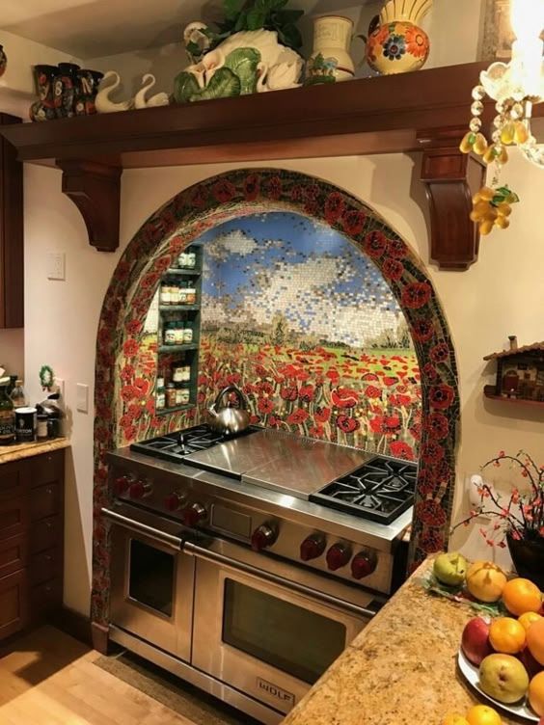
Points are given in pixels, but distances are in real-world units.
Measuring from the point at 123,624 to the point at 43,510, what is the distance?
624 mm

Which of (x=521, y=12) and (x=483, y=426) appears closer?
(x=521, y=12)

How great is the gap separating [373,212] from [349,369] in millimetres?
919

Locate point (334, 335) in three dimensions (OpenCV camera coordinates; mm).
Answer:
(275, -117, 2719)

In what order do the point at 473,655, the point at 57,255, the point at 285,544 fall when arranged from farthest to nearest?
the point at 57,255 → the point at 285,544 → the point at 473,655

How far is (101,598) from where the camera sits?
2.76m

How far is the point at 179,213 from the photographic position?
2.35m

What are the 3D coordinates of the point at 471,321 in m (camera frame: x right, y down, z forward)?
(0.58, -0.12, 1.79)

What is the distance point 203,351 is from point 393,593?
1.61 m

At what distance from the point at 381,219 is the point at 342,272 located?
29.8 inches

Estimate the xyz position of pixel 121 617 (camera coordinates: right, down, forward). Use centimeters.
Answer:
(-66, 111, 268)

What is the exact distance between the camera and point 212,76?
1.90 meters

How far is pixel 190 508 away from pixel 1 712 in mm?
1087

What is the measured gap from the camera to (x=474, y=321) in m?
1.79

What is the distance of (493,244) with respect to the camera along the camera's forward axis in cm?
173

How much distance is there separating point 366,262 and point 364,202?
2.17 feet

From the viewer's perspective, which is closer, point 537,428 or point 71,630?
point 537,428

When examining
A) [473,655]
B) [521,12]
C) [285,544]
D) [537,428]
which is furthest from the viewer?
[285,544]

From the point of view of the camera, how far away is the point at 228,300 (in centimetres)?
306

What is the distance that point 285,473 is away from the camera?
2.34m

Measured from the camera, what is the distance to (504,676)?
3.69ft

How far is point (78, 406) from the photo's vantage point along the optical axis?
109 inches

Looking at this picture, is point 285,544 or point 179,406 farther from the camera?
point 179,406
